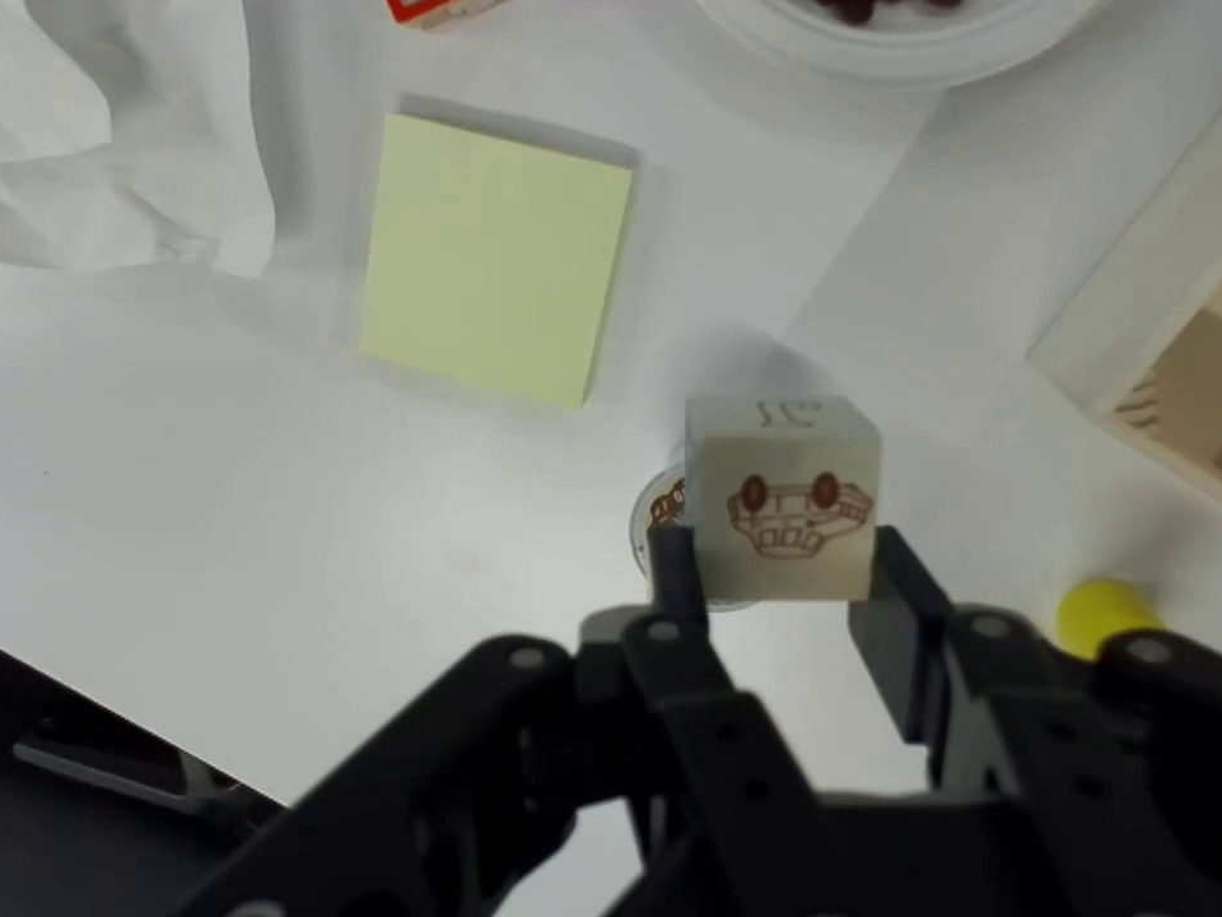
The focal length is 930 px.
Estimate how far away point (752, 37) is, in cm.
25.7
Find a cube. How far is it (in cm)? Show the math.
Position in the image: (782, 460)
Opposite edges: (686, 499), (875, 499)
Span in the image = 875 - 686 = 189 px
Actual span ≈ 3.1 cm
Depth = focal length · actual span / span in the image = 930 · 3.1 / 189 = 15.3 cm
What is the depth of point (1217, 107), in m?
0.258
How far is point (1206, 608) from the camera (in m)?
0.308
